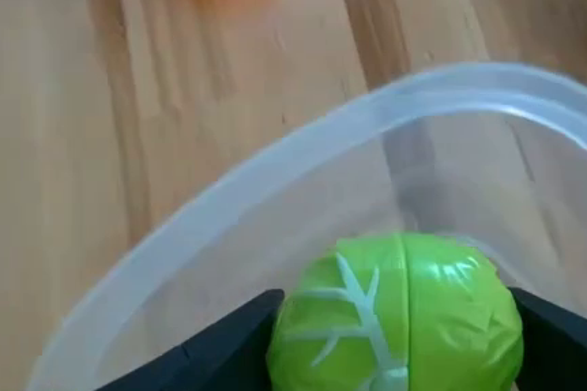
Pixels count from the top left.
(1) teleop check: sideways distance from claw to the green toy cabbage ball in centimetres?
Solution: Left by 0.4 centimetres
